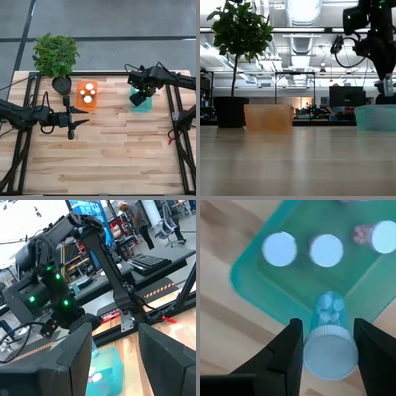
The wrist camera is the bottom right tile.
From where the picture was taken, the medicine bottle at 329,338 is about 97 mm away.
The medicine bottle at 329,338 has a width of 20 mm.
